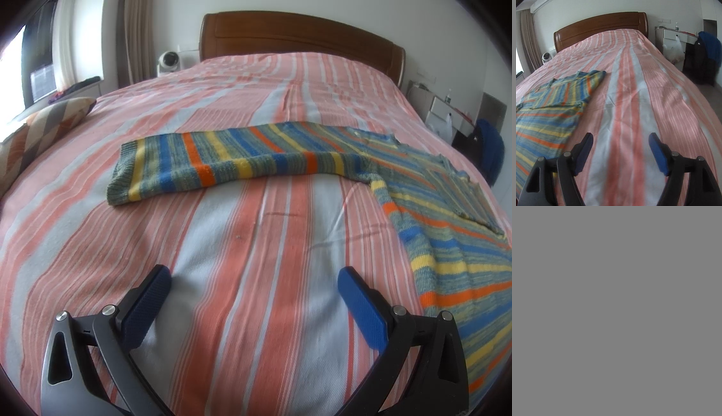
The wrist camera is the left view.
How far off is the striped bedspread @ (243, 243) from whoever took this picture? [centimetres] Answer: 10.6 centimetres.
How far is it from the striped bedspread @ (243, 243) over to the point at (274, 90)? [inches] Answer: 16.9 inches.
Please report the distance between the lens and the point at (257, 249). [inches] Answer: 4.1 inches.
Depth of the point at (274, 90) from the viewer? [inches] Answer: 15.9 inches.
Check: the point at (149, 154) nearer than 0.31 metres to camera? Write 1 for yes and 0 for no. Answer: 1
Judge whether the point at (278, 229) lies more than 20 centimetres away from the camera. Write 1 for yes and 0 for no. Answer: 0
